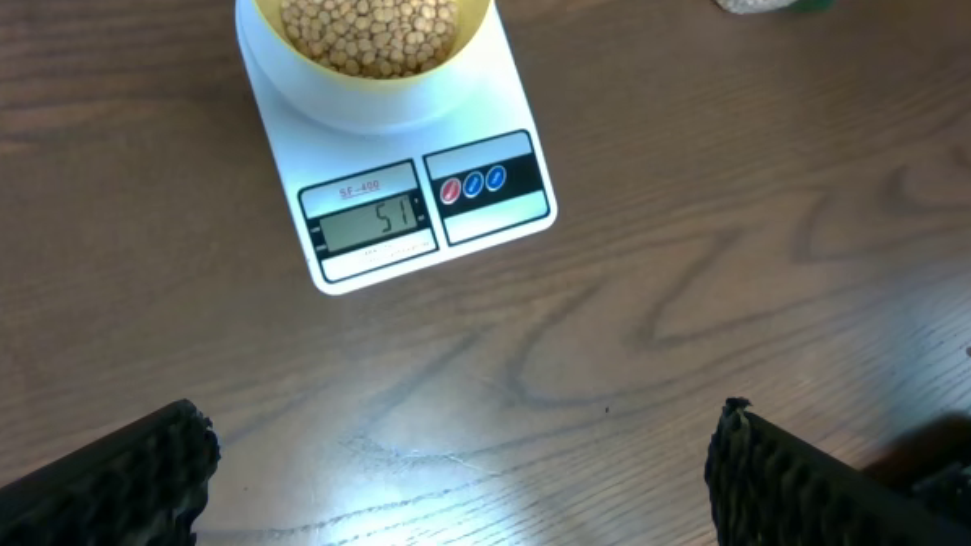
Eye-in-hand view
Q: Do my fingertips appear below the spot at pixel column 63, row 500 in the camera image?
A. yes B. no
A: B
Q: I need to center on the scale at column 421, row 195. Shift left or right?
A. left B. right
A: A
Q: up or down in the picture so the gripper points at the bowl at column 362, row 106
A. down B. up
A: B
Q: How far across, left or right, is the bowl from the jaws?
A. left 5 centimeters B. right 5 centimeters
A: A
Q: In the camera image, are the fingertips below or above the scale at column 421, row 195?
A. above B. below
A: B
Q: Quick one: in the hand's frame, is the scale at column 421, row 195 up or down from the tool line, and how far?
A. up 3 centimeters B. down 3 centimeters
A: B
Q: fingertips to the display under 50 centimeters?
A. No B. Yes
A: B
